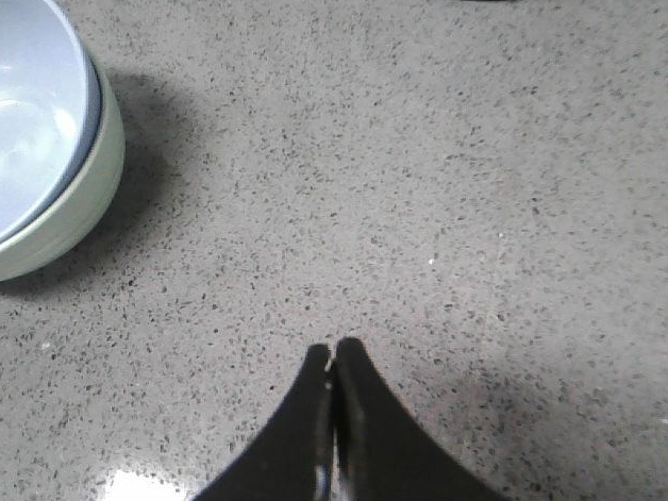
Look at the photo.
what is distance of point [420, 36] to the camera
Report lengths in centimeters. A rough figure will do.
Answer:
29
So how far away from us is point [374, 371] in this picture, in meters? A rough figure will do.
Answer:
0.10
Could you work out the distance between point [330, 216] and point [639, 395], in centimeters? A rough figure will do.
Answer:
15
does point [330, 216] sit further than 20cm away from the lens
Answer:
Yes.
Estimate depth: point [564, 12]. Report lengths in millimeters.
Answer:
287
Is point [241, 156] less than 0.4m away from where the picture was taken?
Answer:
Yes.
